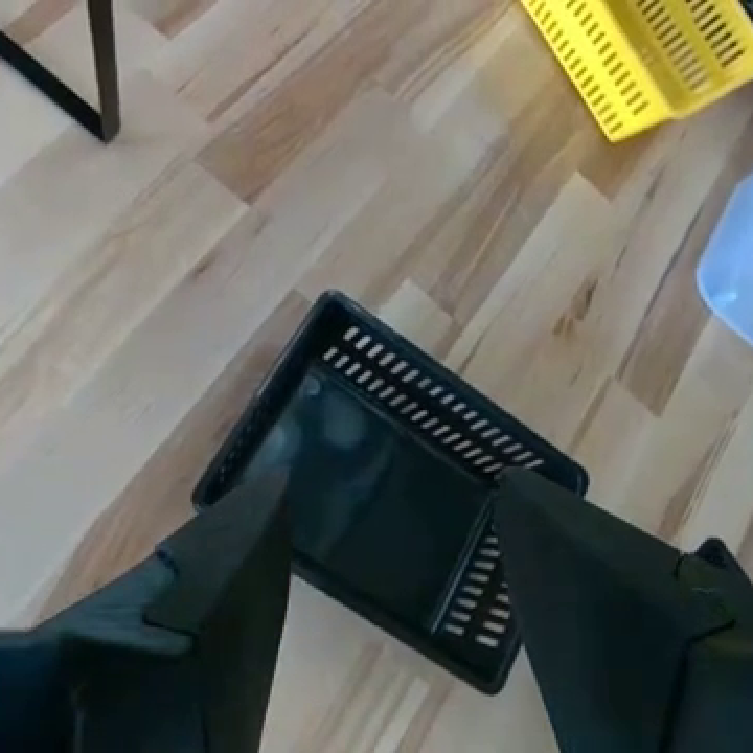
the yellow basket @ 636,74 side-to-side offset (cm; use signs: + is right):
16.5
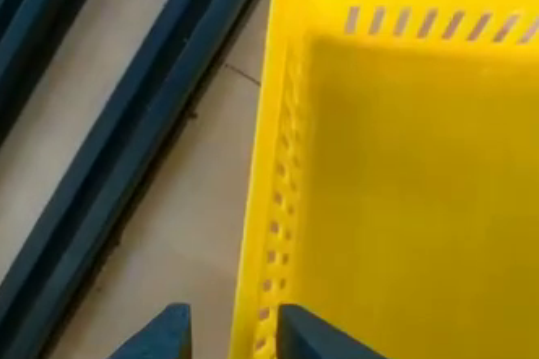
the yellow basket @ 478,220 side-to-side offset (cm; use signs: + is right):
7.7
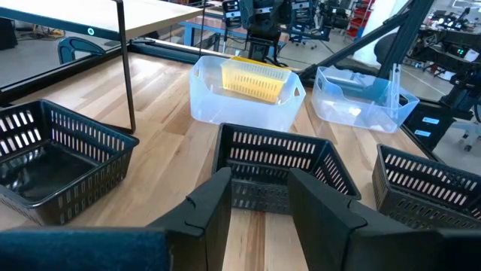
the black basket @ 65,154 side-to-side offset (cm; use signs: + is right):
-23.1
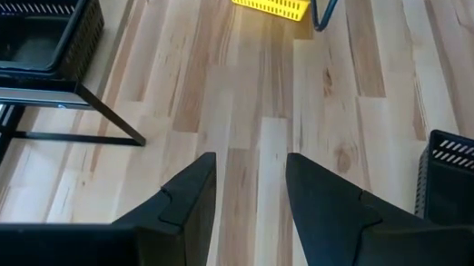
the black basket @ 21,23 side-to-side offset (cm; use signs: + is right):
-24.2
